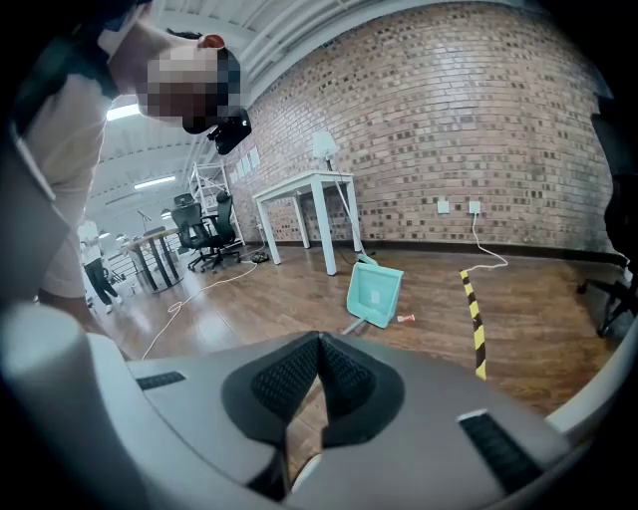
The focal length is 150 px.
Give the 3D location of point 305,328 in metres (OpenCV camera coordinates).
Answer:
(-0.064, 0.353, 0.676)

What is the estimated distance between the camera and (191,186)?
108.49 inches

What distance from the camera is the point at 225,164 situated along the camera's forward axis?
249.1cm

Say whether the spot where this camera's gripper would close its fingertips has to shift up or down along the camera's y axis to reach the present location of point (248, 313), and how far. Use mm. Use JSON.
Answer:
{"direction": "down", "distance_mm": 314}

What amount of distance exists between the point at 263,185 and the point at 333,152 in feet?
4.46

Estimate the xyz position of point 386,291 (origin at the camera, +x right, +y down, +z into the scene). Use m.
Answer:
(0.297, 0.162, 0.620)

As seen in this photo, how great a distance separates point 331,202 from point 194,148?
3517mm

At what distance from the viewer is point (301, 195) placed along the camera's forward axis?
5.620ft

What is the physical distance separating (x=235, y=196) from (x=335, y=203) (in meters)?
2.24

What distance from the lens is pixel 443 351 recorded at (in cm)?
38.5

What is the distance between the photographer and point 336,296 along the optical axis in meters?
0.87

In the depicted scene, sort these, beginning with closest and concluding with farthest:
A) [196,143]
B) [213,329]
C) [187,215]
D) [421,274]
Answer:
1. [213,329]
2. [421,274]
3. [187,215]
4. [196,143]

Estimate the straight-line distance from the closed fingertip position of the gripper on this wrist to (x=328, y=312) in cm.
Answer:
69.7

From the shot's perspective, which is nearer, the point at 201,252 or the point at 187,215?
the point at 187,215

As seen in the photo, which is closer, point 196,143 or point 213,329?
point 213,329

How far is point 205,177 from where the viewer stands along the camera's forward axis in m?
2.71

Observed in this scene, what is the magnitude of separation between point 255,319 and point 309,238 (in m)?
1.27

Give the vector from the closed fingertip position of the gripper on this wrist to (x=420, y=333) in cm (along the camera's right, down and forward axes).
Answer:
(41.0, 26.0, 38.6)

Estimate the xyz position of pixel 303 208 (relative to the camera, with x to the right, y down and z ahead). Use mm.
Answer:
(-186, -558, 1767)

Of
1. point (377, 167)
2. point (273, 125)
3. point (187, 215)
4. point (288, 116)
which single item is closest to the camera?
point (377, 167)

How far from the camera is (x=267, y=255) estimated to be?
1790 mm

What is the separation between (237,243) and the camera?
10.122ft

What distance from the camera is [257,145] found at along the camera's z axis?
5.908ft

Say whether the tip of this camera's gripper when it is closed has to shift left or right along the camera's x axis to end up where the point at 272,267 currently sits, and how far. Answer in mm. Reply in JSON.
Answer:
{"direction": "left", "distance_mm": 474}

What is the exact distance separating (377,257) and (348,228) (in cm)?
45.1

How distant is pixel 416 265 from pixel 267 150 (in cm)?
217.3

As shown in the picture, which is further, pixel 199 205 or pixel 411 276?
pixel 199 205
